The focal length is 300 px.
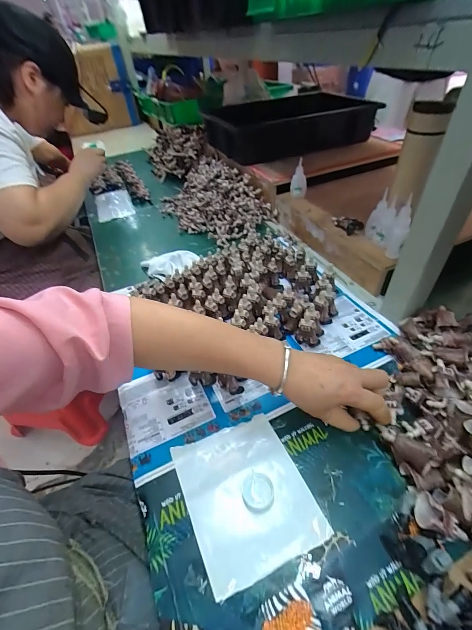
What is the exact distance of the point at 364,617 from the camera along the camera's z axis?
0.819 feet

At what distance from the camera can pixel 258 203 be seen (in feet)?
2.467

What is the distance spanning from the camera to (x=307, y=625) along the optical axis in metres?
0.249

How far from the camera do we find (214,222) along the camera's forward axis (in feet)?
2.417

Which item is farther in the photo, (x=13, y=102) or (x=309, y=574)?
(x=13, y=102)

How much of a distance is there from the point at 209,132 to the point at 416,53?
766mm

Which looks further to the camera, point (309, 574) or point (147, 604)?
point (147, 604)

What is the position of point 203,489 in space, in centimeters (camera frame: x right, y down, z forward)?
(-3.6, 19.0, 32.9)

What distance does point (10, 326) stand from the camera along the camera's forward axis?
0.797 feet

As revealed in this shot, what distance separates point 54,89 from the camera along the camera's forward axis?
0.800 meters

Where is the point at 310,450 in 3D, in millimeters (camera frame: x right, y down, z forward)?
(86, 157, 350)

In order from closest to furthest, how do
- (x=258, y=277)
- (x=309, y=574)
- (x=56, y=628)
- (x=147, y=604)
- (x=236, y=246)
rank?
(x=56, y=628), (x=309, y=574), (x=147, y=604), (x=258, y=277), (x=236, y=246)

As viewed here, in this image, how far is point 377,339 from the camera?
0.456 meters

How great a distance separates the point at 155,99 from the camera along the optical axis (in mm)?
1323

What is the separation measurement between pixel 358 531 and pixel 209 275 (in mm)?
408

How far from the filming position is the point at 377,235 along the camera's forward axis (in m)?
0.526

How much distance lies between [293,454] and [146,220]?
73.7 centimetres

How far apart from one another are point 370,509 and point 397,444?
71 mm

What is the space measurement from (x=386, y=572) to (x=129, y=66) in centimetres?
252.2

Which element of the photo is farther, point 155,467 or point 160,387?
point 160,387

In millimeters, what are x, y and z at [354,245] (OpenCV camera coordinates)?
(219, -128, 556)

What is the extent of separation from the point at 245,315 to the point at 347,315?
176 mm

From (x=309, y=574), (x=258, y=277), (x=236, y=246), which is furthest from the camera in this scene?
(x=236, y=246)
